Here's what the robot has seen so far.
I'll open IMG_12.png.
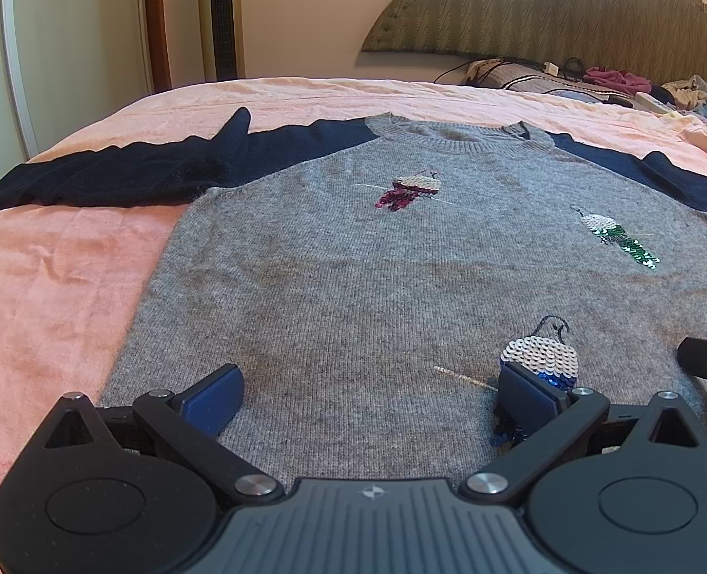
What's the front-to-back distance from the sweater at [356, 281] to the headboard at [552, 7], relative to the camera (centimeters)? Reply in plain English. 83.9 cm farther.
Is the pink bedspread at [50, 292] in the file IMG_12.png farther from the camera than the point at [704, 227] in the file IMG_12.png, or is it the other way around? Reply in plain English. That would be the point at [704, 227] in the file IMG_12.png.
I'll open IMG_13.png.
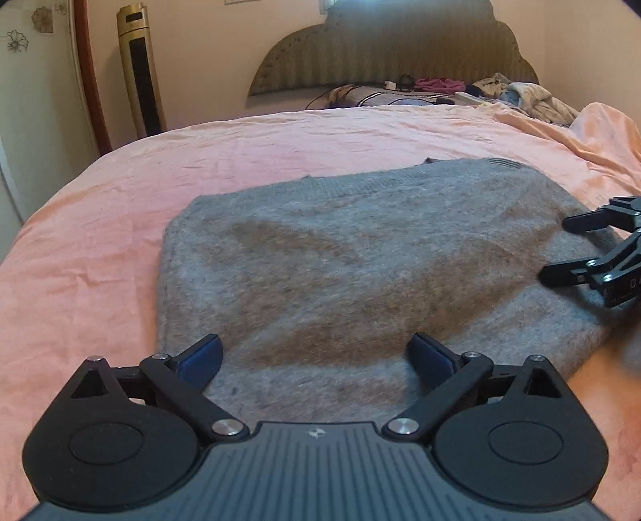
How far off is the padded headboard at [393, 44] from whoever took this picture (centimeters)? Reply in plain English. I'd estimate 118.4 cm.
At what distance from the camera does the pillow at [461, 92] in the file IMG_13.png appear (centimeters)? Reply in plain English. Maybe 110.2 cm.
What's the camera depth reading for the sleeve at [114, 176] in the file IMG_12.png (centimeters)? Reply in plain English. Maybe 29.8 cm.
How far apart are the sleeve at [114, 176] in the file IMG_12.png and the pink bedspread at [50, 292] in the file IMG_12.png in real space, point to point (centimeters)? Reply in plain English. Approximately 15.3 cm.
